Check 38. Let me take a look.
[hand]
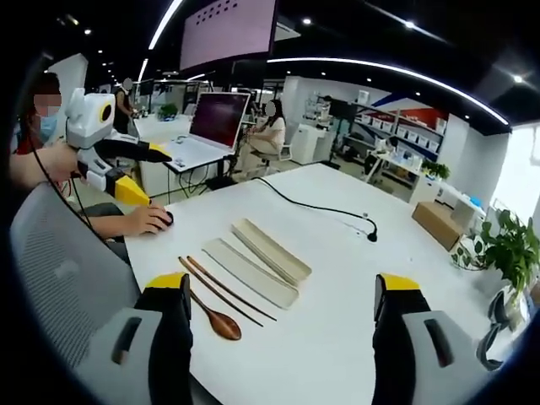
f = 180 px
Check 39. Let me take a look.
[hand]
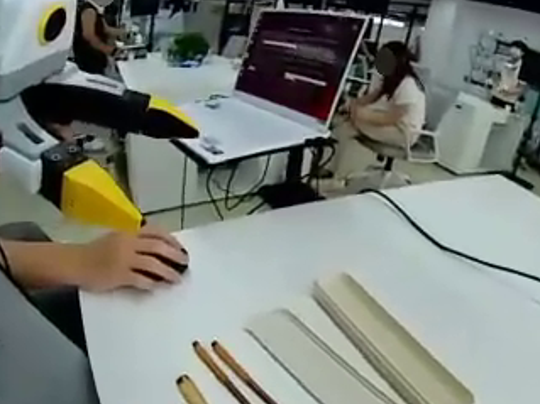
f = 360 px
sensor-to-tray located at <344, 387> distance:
31 centimetres
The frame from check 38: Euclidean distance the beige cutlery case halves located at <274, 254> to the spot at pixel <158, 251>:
27 centimetres
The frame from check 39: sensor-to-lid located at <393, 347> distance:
33 centimetres
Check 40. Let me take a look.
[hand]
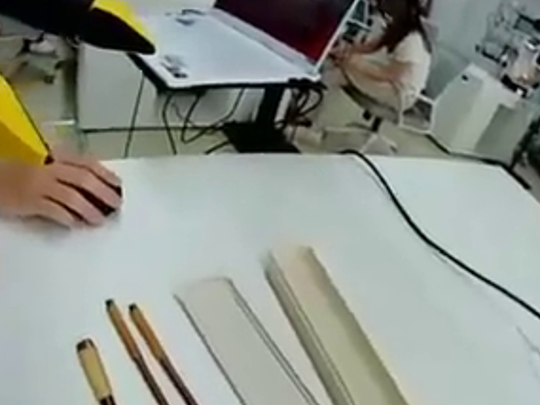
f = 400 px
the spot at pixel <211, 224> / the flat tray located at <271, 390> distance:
21 centimetres
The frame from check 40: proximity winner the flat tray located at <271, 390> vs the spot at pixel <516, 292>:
the flat tray located at <271, 390>
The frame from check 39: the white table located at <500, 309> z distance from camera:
41 centimetres
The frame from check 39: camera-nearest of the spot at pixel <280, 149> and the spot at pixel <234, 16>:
the spot at pixel <280, 149>
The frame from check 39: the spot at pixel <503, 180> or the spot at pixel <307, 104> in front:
the spot at pixel <307, 104>
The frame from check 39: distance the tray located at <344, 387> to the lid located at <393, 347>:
7 centimetres
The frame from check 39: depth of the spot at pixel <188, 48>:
285 centimetres
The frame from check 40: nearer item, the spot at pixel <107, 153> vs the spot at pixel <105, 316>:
the spot at pixel <105, 316>
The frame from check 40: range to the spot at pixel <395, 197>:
60 centimetres
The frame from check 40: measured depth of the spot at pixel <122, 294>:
33 centimetres
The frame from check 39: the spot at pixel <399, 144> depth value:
218 centimetres
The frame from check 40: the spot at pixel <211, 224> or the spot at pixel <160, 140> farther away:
the spot at pixel <160, 140>
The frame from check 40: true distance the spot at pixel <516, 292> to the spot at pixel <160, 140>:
193 centimetres
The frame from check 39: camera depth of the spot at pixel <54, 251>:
43 centimetres
